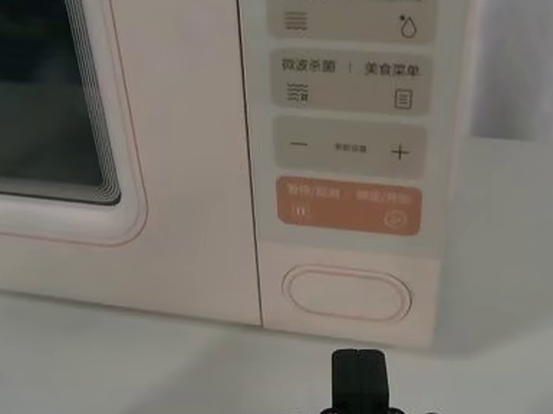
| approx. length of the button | 5.7 centimetres. |
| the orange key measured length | 5.9 centimetres. |
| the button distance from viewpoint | 25.2 centimetres. |
